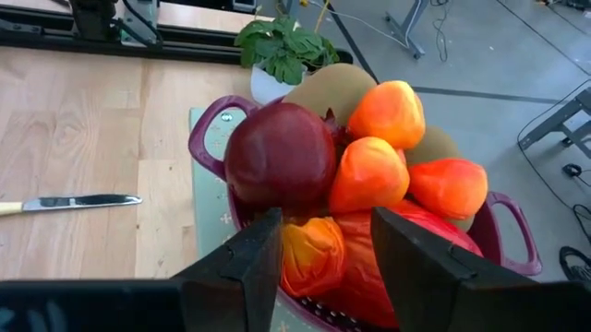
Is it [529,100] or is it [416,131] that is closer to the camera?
[416,131]

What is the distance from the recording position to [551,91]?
10.073ft

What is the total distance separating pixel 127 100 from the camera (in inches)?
16.72

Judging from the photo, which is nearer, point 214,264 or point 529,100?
point 214,264

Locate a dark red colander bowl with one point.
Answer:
[200,135]

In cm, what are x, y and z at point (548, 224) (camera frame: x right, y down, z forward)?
(155.8, 35.1, 182.9)

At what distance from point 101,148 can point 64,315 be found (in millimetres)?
397

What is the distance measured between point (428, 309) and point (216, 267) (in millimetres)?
49

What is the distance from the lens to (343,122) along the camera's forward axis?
137 mm

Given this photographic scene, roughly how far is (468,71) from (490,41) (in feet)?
3.585

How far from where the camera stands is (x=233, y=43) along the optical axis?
555 millimetres

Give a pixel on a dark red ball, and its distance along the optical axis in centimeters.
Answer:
[280, 152], 11.1 centimeters

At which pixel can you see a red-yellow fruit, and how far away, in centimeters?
(355,263), 12.0 centimeters

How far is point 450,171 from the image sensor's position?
0.441 ft

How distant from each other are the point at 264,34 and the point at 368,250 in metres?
0.362

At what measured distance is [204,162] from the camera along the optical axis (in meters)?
0.128

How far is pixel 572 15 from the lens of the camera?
5.098 meters

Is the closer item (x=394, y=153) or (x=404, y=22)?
(x=394, y=153)

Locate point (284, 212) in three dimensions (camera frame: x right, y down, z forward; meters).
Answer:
(-0.005, 0.018, 0.119)

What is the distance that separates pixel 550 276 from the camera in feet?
5.153
